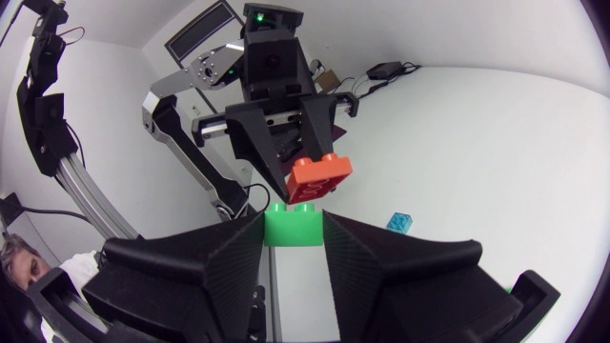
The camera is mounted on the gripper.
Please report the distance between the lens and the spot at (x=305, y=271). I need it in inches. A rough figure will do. Along the camera's viewing axis, the spot at (x=305, y=271) is 15 inches out.
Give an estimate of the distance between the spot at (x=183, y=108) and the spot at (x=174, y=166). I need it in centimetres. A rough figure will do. Measured point to point, the spot at (x=183, y=108) and the spot at (x=174, y=166) are 132 centimetres apart.
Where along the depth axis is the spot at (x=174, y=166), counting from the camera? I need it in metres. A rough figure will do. In this image, the depth of the spot at (x=174, y=166) is roughly 1.90 metres.
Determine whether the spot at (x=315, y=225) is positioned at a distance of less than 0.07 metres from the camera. no
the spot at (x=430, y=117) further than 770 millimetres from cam no
